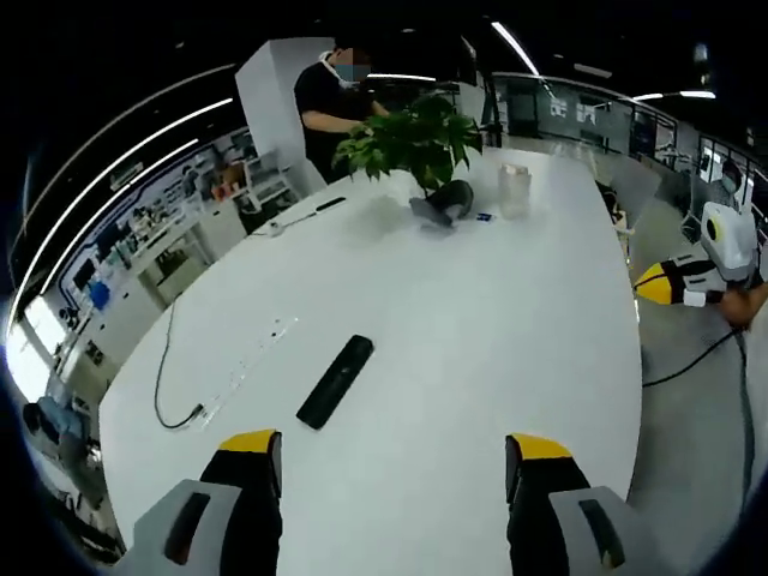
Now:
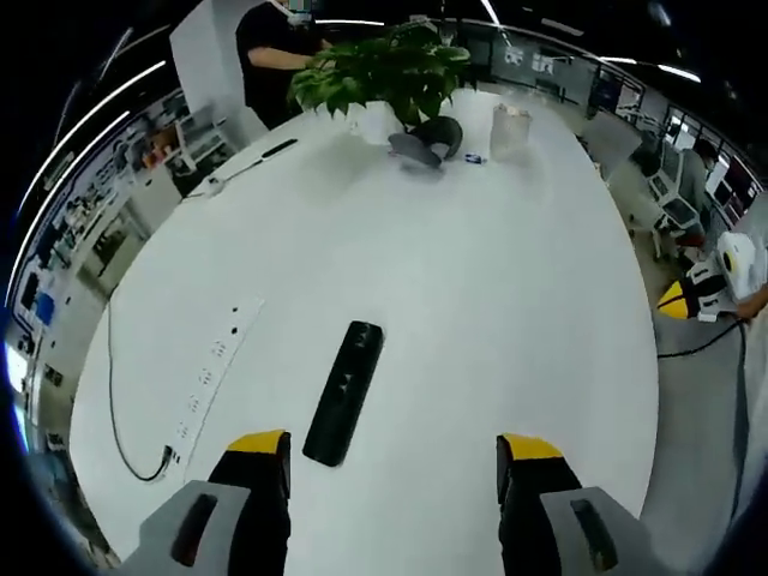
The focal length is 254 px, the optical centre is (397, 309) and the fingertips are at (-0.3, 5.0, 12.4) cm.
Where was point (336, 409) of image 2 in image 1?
[331, 387]
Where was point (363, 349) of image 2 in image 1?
[356, 355]
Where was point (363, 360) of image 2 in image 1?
[355, 362]
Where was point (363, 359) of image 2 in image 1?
[355, 361]
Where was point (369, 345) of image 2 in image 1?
[361, 352]
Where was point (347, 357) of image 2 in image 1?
[344, 358]
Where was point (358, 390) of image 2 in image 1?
[348, 380]
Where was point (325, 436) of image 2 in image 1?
[318, 405]
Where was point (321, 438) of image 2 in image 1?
[314, 406]
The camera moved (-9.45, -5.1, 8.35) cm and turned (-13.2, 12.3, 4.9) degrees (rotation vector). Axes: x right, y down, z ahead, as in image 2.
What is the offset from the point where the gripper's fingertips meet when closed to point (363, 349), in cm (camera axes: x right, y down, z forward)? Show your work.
Same point in image 1: (356, 355)
Lens distortion: small
Corrected for the turn = (356, 355) rotated by (13.2, -12.3, -4.9) degrees = (300, 303)
Disparity in x = 300 - 363 = -63 px
Pixels from centre = 300 - 397 = -97 px
Depth = (focal length * move right - pixels from centre * move ahead) / disparity = (254 * (-9.45) - (-97) * 8.35) / (-63) = (-2400.3 - (-809.95)) / (-63) = -1590.35 / (-63) = 25.2 cm
Right of the camera = (x - centre x) * depth / focal length = (363 - 397) * 25.2 / 254 = -3.4 cm
Down from the camera = (y - centre y) * depth / focal length = (349 - 309) * 25.2 / 254 = 4.0 cm
Offset = (right, down, depth) - fingertips = (-3.4, 4.0, 25.2) - (-0.3, 5.0, 12.4) = (-3.1, -1.0, 12.8) cm
Between the fingers? no
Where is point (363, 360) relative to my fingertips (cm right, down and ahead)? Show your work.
Same point in image 1: (355, 362)
Lens distortion: small
Corrected for the turn = (355, 362) rotated by (13.2, -12.3, -4.9) degrees = (300, 310)
Disparity in x = 300 - 363 = -63 px
Pixels from centre = 300 - 397 = -97 px
Depth = (focal length * move right - pixels from centre * move ahead) / disparity = (254 * (-9.45) - (-97) * 8.35) / (-63) = (-2400.3 - (-809.95)) / (-63) = -1590.35 / (-63) = 25.2 cm
Right of the camera = (x - centre x) * depth / focal length = (363 - 397) * 25.2 / 254 = -3.4 cm
Down from the camera = (y - centre y) * depth / focal length = (360 - 309) * 25.2 / 254 = 5.1 cm
Offset = (right, down, depth) - fingertips = (-3.4, 5.1, 25.2) - (-0.3, 5.0, 12.4) = (-3.1, 0.1, 12.8) cm
Between the fingers? no
